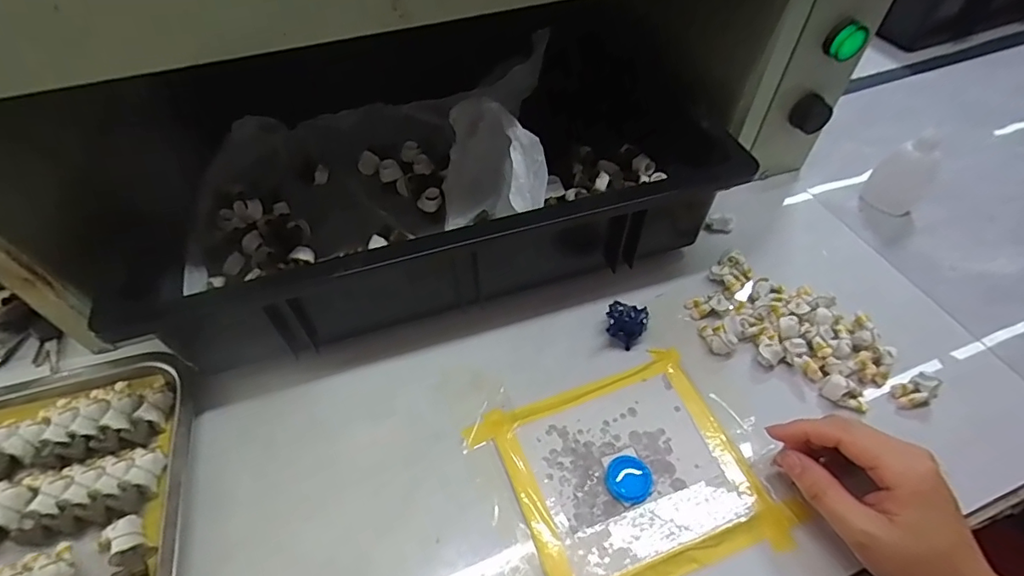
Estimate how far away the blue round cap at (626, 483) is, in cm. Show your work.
Endpoints: (629, 454), (629, 506)
Real span ≈ 3.4 cm
Apparent span = 506 − 454 = 52 px
Focal length ≈ 510 px
Distance = focal length × real span / apparent span = 510 × 3.4 / 52 = 33.3 cm
